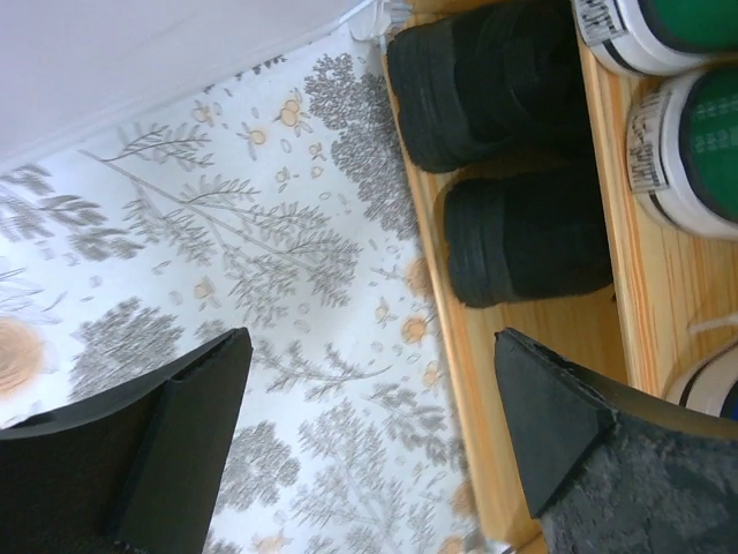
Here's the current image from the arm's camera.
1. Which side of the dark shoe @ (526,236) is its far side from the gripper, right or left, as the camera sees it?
Right
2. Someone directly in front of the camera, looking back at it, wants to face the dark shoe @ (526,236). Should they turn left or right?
Left
